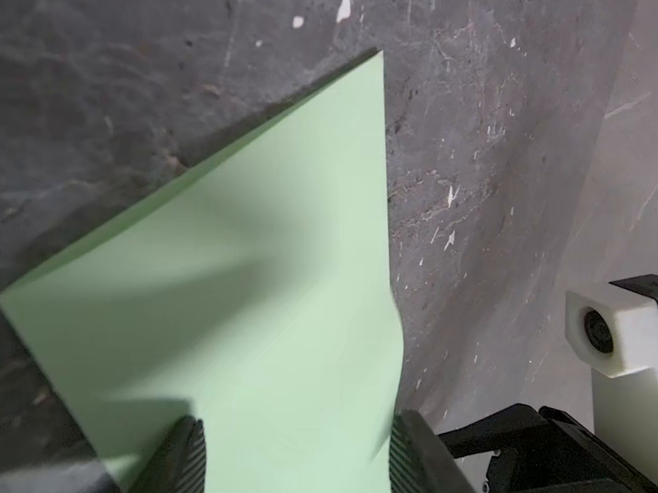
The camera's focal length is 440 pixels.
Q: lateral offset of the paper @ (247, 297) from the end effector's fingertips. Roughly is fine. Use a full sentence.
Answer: The lateral offset of the paper @ (247, 297) from the gripper fingertips is 0.01 meters left.
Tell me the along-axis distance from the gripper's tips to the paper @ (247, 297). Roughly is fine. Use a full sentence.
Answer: In the pointing direction, the distance still to close between the jaws and the paper @ (247, 297) is 0.02 meters.
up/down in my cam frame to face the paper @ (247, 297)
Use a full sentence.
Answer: To point straight at the paper @ (247, 297), the robot's hand shifts in its camera picture up.
